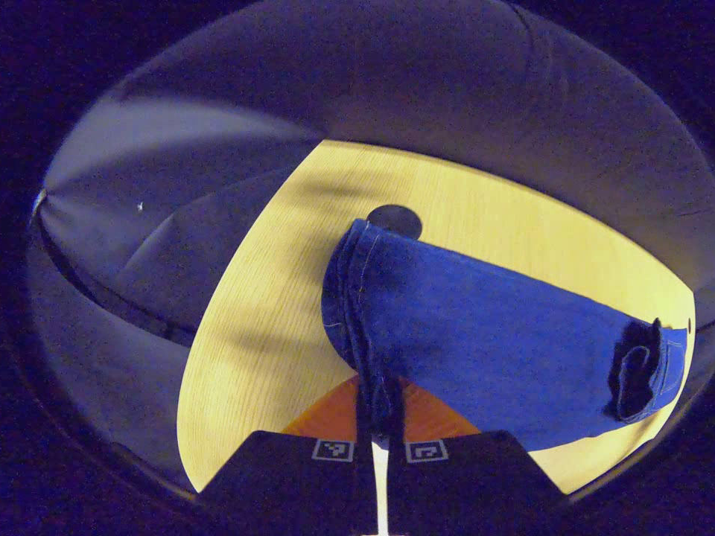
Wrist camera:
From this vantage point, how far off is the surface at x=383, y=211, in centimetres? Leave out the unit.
24.5
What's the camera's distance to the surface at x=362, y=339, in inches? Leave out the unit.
6.7
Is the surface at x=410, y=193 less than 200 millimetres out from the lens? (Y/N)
N
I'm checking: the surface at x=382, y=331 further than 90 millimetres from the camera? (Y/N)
Y
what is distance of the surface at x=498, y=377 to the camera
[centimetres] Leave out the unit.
14.5
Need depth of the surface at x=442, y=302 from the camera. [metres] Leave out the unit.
0.184
